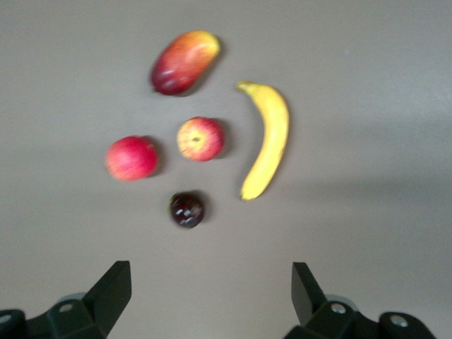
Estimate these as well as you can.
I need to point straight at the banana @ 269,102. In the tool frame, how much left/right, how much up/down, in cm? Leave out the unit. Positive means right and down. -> [7.1, -14.5]
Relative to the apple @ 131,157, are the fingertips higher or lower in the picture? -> lower
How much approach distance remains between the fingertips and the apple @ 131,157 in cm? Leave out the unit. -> 27.1
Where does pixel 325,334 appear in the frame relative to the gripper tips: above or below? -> below
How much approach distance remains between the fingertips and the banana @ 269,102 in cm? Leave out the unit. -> 25.8
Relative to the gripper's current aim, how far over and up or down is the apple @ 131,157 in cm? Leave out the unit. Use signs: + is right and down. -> [-14.3, -6.3]
